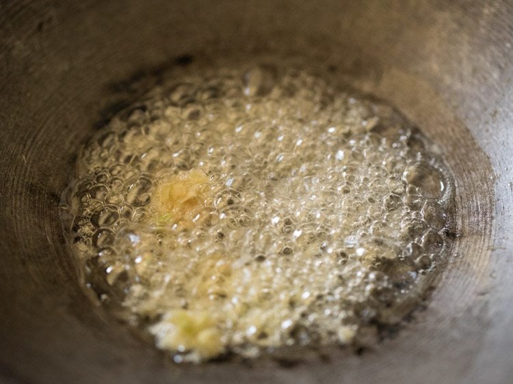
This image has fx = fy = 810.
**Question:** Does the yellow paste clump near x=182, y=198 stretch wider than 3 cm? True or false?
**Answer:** false

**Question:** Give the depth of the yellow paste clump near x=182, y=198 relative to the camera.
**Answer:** 0.228 m

